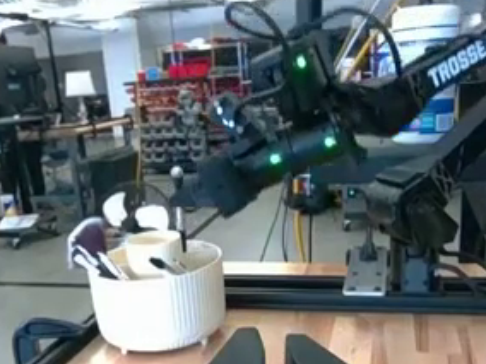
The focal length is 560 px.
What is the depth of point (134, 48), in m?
5.13
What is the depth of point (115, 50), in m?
5.10
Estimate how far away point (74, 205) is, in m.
4.58
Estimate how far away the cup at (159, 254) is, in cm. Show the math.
Real size ≈ 5.6 cm
Edge pixels: (127, 254), (180, 254)
Size in pixels = 180 - 127 = 53 px
Depth = focal length · real size / size in pixels = 560 · 5.6 / 53 = 59.2 cm
